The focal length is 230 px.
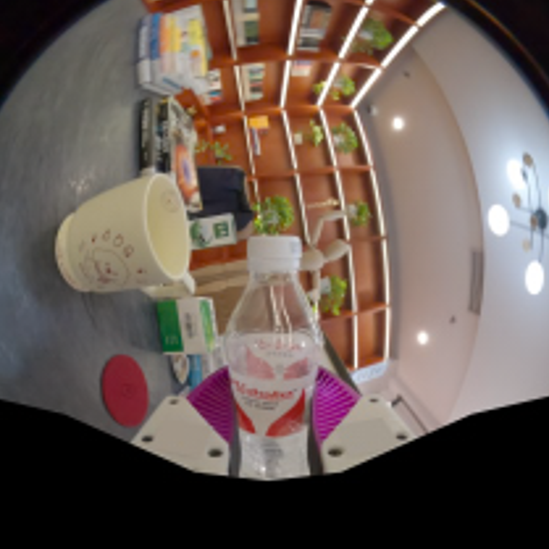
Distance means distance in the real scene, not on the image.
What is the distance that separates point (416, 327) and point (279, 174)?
2.19m

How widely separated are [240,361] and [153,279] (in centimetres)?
9.5

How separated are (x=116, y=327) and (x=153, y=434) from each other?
20.1 centimetres

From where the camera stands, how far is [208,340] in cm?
33.2

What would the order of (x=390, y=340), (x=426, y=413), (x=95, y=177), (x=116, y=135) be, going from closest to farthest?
(x=95, y=177) → (x=116, y=135) → (x=426, y=413) → (x=390, y=340)

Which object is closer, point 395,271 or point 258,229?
point 258,229

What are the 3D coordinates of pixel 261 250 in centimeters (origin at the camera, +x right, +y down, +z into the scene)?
(-0.6, -1.1, 10.6)

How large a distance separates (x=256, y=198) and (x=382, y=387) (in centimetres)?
282.1

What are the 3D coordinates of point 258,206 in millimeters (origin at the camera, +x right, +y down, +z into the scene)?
(-153, -671, 2188)

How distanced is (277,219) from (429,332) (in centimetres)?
195.3

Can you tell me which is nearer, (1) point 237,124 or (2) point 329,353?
(2) point 329,353

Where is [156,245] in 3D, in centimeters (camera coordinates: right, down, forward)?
(-11.3, -2.8, 19.8)

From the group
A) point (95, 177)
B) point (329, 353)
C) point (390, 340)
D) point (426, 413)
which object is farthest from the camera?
point (390, 340)

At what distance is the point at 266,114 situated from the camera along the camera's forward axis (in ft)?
6.79

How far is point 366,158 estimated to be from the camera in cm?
221.0

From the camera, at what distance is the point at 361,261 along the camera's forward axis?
98.77 inches

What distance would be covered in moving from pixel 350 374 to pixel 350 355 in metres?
2.00

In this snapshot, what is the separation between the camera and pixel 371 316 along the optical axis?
2621 mm

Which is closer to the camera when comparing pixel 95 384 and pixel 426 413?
pixel 95 384

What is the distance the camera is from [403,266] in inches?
89.55

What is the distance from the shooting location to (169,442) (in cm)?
6.1

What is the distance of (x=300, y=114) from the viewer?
2135mm

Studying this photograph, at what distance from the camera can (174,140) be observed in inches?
13.55
